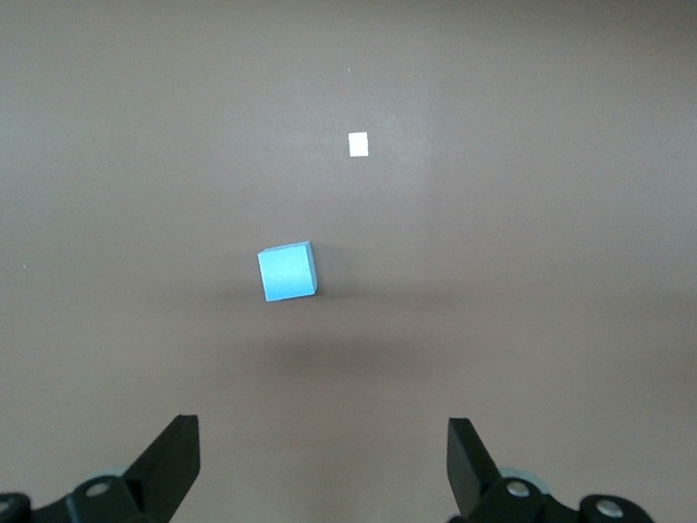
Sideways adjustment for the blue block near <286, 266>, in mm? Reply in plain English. I need to move sideways to line up with the blue block near <286, 266>, and the move is 71 mm to the left.
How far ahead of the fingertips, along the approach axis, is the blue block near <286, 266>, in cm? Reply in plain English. The axial distance from the jaws to the blue block near <286, 266> is 36.5 cm.
